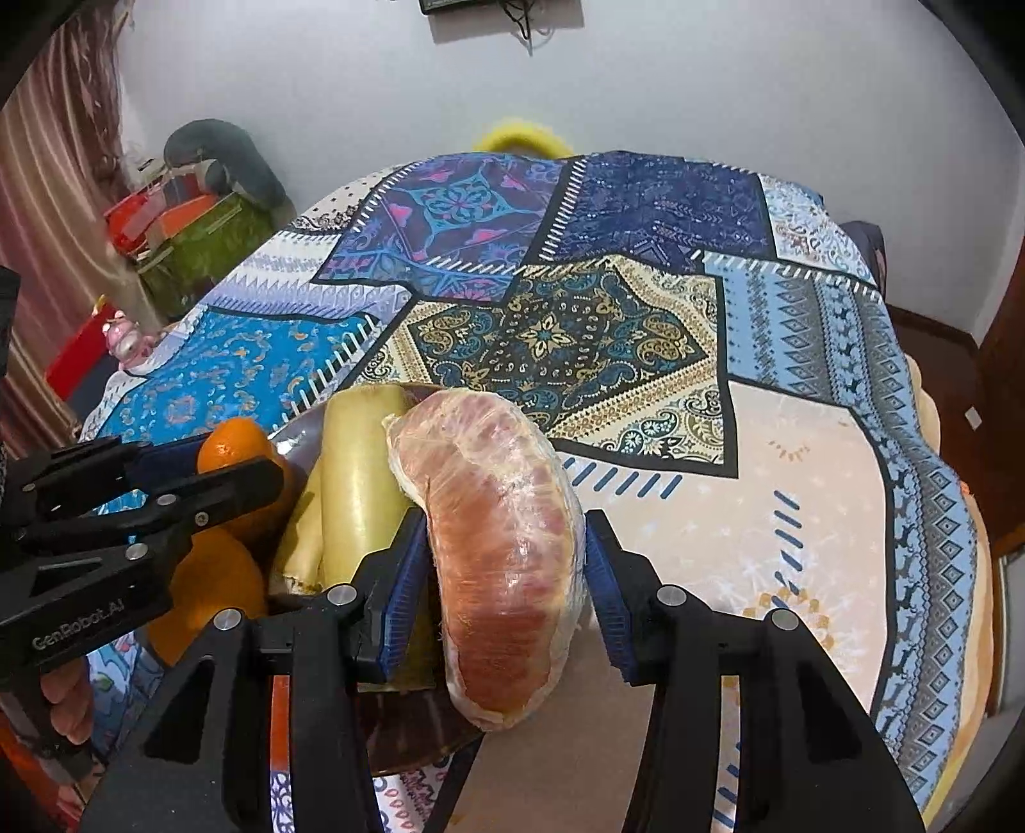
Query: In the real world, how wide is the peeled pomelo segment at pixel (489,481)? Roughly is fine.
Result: Something like 4 cm.
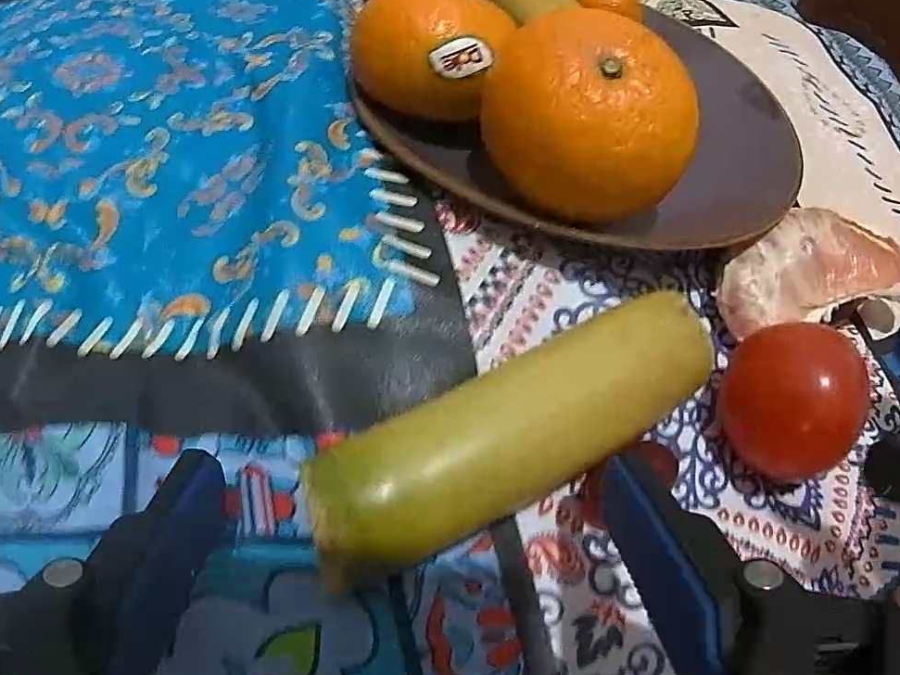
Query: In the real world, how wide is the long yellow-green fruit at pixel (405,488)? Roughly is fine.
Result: Something like 3 cm.
